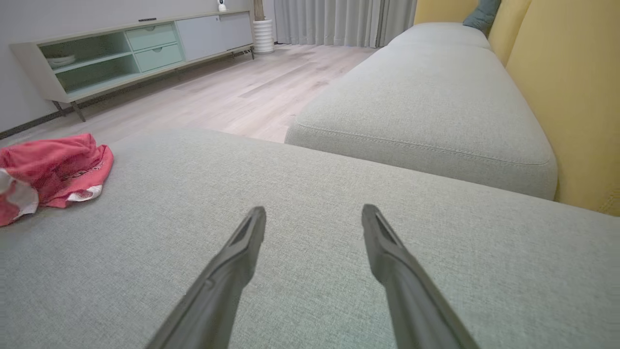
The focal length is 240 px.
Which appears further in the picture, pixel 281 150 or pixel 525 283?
pixel 281 150

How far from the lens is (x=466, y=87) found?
23.88 inches

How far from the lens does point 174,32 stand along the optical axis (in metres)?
1.967

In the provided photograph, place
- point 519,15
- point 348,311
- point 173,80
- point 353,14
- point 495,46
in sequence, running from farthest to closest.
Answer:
point 353,14, point 173,80, point 495,46, point 519,15, point 348,311

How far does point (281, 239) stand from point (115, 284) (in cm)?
15.1

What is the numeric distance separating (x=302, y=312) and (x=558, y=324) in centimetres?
18.0

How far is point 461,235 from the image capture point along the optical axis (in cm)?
22.2

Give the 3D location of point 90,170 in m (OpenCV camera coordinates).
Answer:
(-0.333, -0.036, 0.351)

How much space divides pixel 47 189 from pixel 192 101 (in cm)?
171.8

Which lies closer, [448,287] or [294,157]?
[448,287]

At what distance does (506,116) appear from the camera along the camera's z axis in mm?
495

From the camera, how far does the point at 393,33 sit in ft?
9.962

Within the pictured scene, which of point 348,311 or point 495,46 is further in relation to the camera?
point 495,46

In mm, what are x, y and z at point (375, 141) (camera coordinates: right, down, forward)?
(135, -109, 491)

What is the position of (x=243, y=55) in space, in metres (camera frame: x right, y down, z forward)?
(-0.869, -1.826, 3.096)

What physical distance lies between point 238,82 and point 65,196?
6.828 feet

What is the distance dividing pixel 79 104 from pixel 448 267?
2.601 metres

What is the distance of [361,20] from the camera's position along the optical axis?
3.075 m

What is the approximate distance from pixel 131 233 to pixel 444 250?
0.312 meters

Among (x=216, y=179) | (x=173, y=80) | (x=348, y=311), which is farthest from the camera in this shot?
(x=173, y=80)

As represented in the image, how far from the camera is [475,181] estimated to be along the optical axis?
1.399 ft

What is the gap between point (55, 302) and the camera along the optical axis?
0.642 feet

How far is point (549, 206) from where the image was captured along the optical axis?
0.264 metres
